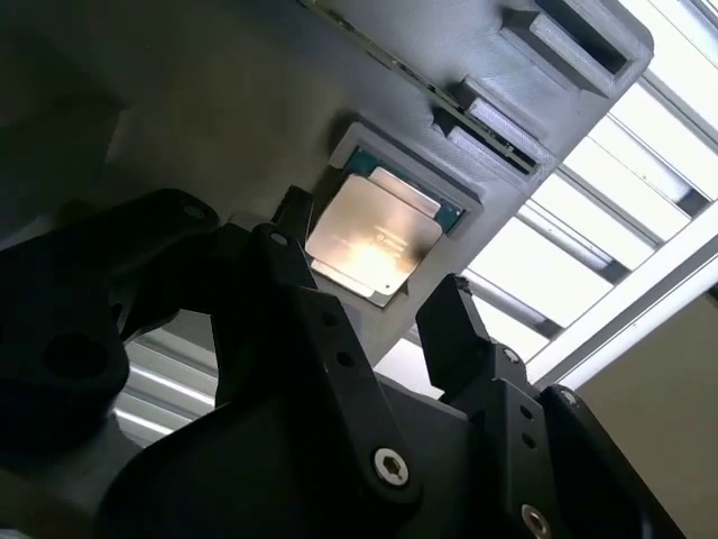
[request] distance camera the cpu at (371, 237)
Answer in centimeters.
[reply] 16.5
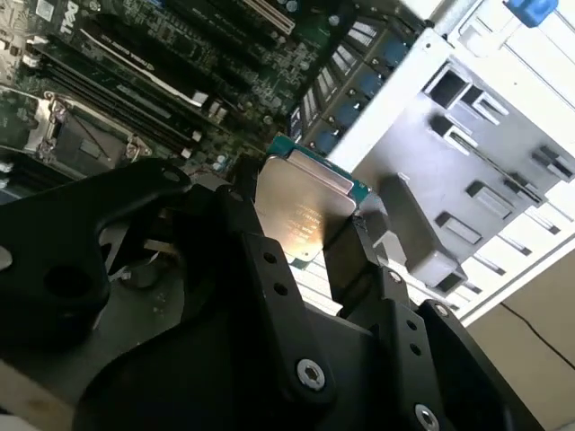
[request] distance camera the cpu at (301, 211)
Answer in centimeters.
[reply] 14.5
